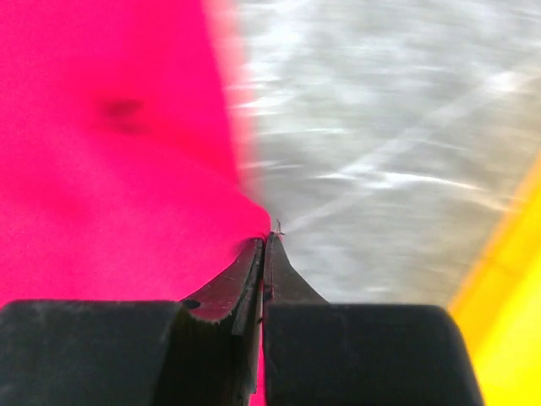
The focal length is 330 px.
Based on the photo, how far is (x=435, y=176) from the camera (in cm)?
28.1

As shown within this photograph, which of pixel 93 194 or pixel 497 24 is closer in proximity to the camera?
pixel 93 194

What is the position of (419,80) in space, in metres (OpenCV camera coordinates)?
(0.110, -0.093, 0.254)

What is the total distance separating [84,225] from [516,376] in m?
0.375

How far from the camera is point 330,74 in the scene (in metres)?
0.244

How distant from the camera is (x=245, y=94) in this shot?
23.9cm

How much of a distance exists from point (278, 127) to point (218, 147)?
0.049 metres

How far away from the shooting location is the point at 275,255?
115mm

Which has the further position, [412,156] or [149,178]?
[412,156]

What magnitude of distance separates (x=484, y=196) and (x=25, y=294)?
37.7cm

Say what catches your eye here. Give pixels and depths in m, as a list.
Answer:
- grey marble-patterned table (379, 127): 0.261 m

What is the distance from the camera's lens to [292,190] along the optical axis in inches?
10.51

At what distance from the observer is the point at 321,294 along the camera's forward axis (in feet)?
0.989

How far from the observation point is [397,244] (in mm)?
297

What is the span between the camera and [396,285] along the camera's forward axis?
1.018ft

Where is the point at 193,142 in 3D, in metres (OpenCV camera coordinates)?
(-0.057, -0.040, 0.229)

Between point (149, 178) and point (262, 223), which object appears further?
point (262, 223)

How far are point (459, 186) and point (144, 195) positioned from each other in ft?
0.842
